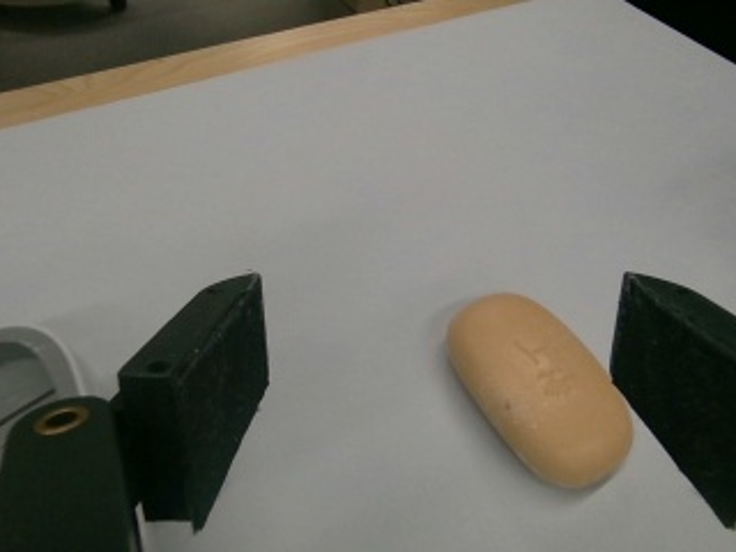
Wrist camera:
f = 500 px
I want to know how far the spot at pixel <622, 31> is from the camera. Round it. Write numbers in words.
forty-five centimetres
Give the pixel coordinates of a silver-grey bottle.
not visible
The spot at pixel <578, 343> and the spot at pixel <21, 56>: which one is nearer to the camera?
the spot at pixel <578, 343>
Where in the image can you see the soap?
<537, 387>
